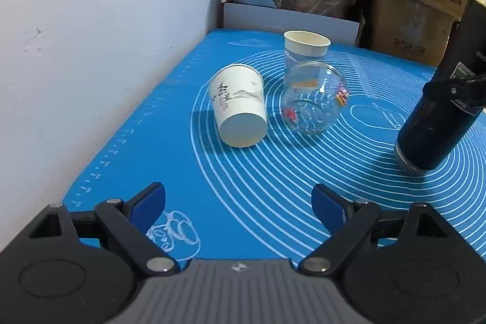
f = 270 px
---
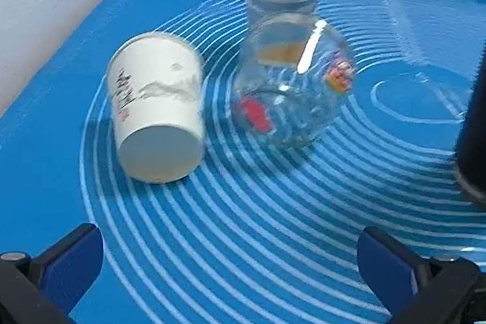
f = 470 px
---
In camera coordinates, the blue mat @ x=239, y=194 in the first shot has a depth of 0.243 meters.
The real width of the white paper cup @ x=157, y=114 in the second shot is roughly 0.056 meters.
